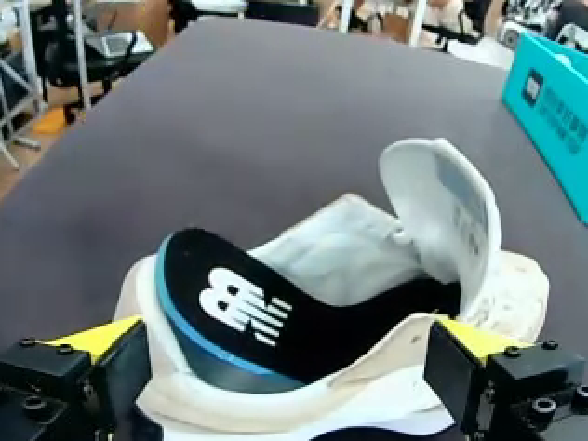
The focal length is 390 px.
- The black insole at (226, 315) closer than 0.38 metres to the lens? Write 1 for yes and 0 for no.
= 1
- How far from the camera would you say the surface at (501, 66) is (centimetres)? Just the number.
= 331.9
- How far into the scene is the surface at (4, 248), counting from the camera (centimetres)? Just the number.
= 27.4
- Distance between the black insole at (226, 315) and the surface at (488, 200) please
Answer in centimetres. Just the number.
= 10.9
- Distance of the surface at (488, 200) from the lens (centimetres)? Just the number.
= 12.6
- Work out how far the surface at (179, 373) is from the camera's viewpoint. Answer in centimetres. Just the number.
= 13.9
